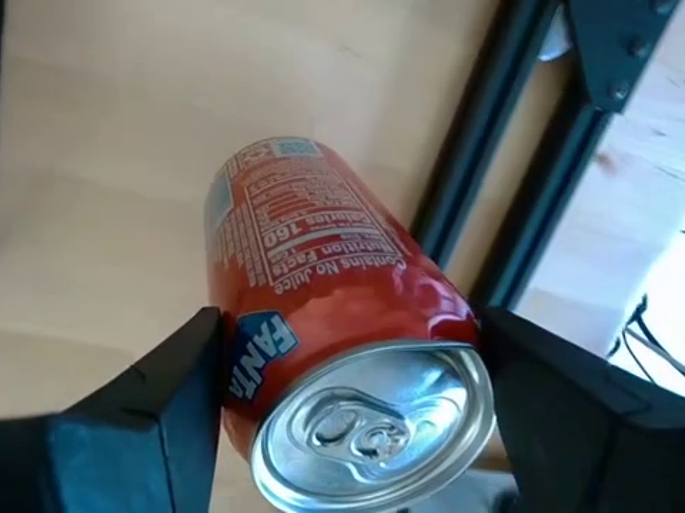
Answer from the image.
[INFO] the can @ (360,418) observed depth: 0.09m
